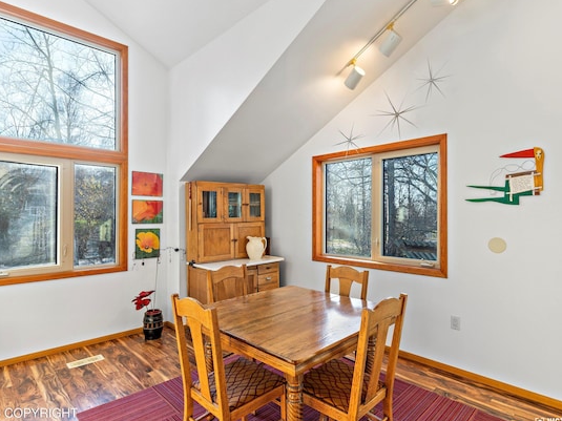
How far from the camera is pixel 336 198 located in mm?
3881

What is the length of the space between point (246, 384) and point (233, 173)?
106 inches

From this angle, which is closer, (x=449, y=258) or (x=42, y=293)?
(x=449, y=258)

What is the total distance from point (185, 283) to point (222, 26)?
2.84 meters

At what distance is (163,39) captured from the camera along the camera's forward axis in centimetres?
372

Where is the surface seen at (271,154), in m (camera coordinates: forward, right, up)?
(3.97, -0.11, 0.67)

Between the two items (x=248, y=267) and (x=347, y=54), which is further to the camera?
(x=248, y=267)

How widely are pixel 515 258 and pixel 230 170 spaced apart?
9.88ft

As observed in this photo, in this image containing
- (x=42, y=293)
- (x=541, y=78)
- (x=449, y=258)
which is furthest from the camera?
(x=42, y=293)

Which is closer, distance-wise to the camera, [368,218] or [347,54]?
[347,54]

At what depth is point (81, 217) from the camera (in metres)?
3.63

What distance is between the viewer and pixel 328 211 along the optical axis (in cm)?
395

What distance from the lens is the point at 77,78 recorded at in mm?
3639

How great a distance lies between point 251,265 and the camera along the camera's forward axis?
3.76 m

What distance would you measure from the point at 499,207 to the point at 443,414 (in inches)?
62.7

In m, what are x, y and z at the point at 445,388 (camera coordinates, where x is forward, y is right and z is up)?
(2.54, 1.31, -1.42)

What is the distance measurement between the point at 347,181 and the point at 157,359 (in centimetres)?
270

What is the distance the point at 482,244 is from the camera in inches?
103

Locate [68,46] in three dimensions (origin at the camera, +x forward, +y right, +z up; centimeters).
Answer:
(358, -223, 173)

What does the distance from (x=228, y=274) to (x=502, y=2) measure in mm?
3076

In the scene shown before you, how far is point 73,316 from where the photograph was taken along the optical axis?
3518mm

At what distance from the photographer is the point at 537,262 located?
234cm

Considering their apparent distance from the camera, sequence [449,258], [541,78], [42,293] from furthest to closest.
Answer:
[42,293] → [449,258] → [541,78]
